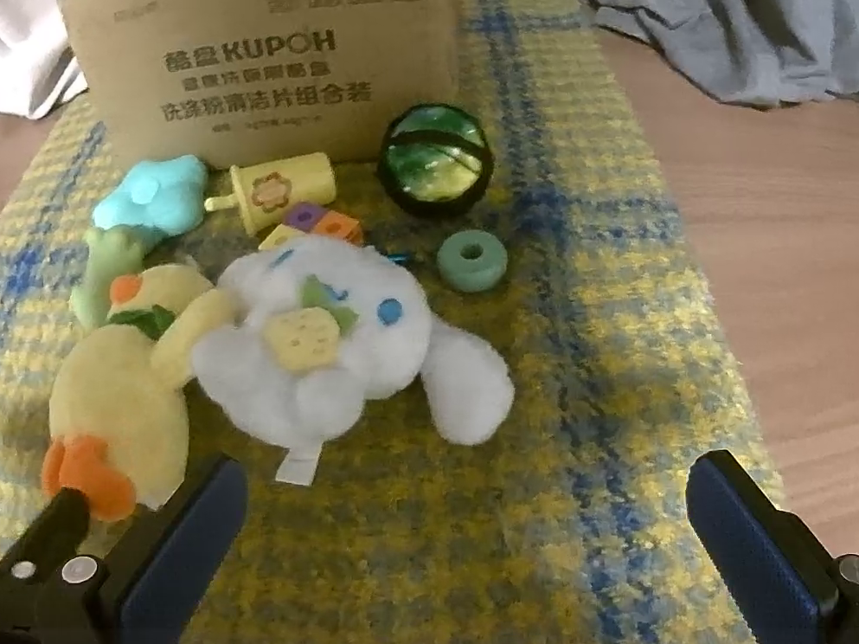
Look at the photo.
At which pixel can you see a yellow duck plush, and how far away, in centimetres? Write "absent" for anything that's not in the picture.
(130, 392), 17cm
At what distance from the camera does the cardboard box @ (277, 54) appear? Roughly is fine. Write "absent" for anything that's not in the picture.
25cm
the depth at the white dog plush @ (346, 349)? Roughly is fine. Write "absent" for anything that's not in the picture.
18cm
